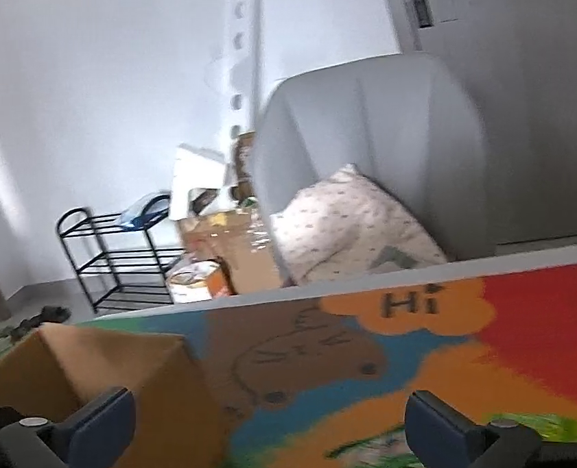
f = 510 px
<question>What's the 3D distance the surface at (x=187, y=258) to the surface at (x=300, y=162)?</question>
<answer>1058 millimeters</answer>
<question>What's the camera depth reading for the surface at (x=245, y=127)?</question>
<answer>1928 millimeters</answer>
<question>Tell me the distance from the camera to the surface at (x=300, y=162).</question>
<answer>1046 millimeters</answer>
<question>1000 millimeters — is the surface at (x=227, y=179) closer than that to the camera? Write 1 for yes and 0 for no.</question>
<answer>0</answer>
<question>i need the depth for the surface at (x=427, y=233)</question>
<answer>992 millimeters</answer>
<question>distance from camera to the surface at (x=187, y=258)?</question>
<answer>1986 millimeters</answer>
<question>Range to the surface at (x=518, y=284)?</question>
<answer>427 millimeters</answer>
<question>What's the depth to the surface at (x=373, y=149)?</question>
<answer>1036 millimeters</answer>
